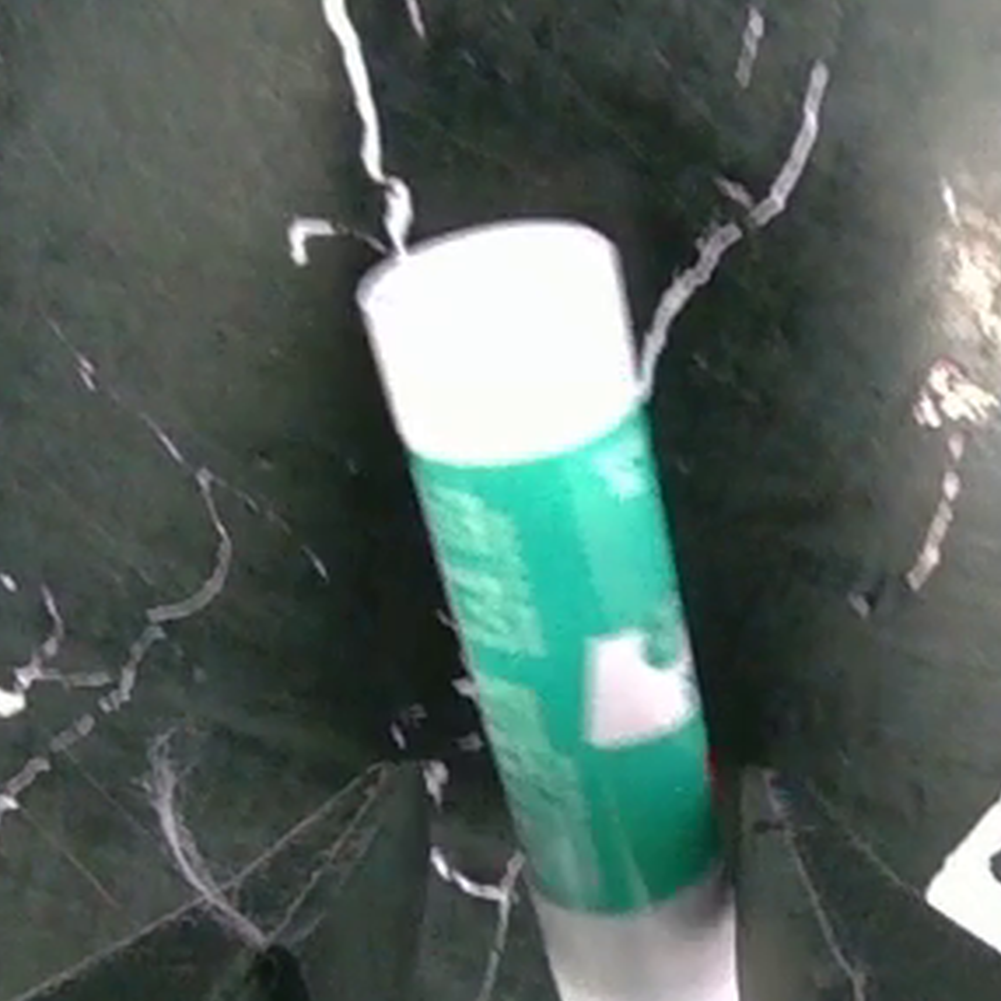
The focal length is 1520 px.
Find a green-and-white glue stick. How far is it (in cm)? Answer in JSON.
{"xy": [498, 309], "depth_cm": 11.3}
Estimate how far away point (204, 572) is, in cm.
14.6
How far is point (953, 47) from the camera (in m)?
0.117
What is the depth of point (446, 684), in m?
0.152
